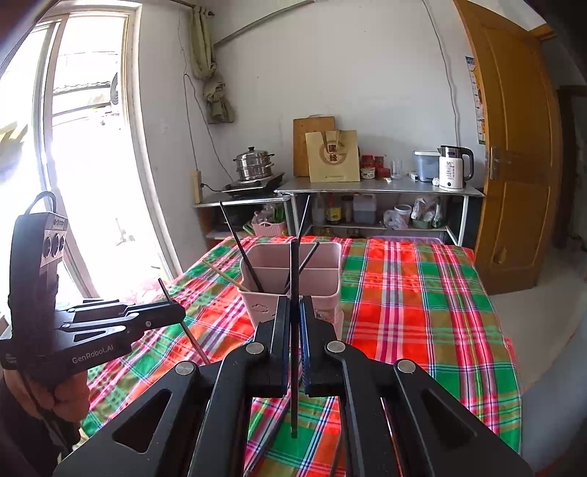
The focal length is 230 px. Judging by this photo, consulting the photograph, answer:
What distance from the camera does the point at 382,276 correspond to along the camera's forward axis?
471 mm

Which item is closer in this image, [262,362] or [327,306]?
[262,362]

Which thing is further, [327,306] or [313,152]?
[313,152]

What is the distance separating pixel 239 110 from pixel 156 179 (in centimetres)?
87.8

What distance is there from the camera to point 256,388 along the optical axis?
62 millimetres

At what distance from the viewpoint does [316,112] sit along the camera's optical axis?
141.0cm

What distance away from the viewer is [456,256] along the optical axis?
0.478 metres

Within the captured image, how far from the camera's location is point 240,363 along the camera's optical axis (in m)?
0.067

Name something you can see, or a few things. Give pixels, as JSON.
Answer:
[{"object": "window", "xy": [84, 146]}, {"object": "black chopstick", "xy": [294, 330]}]

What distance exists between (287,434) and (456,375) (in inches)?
9.68

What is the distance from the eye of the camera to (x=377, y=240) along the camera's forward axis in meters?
0.618

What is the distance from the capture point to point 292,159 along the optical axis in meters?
1.621

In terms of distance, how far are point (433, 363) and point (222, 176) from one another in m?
1.842

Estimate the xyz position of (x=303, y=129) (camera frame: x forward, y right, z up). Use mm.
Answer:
(1464, 86, 833)

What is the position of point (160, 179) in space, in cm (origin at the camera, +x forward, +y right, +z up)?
(122.3, -84.1, 42.4)

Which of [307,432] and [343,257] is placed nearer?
[307,432]

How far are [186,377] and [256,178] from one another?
57.15 inches

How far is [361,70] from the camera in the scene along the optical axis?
1.153 metres
